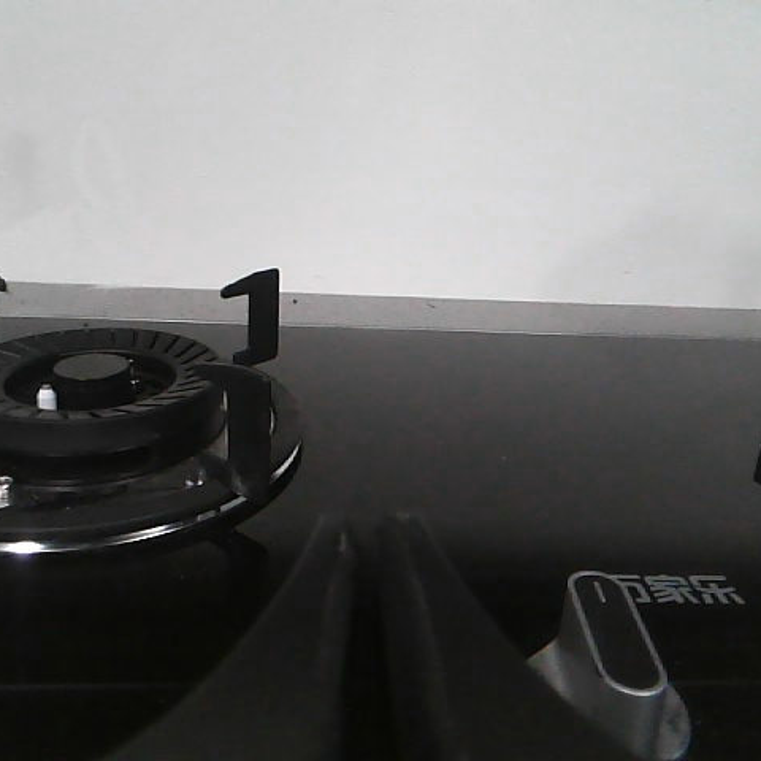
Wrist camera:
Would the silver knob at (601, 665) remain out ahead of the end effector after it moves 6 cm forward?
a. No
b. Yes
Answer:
a
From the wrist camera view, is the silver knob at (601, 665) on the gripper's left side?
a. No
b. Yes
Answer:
a
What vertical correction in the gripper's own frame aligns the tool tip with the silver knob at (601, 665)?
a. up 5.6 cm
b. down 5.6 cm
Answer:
b
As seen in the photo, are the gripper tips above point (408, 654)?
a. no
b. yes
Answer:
b
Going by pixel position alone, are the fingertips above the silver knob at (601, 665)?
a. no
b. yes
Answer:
b
